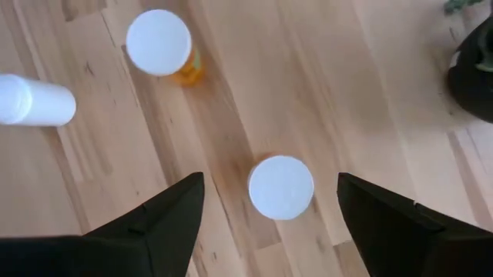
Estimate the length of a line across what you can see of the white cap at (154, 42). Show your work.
True size ~ 4.6 cm
Edge pixels: (126, 42), (191, 42)
Size in the image = 191 - 126 = 65 px
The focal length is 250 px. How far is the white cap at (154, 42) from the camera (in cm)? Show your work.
Depth = focal length * true size / size in the image = 250 * 4.6 / 65 = 17.7 cm
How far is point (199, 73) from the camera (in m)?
0.229
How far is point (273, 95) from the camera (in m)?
0.237
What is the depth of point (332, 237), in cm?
23.7
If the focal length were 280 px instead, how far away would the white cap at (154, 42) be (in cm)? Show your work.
Depth = focal length * true size / size in the image = 280 * 4.6 / 65 = 19.8 cm
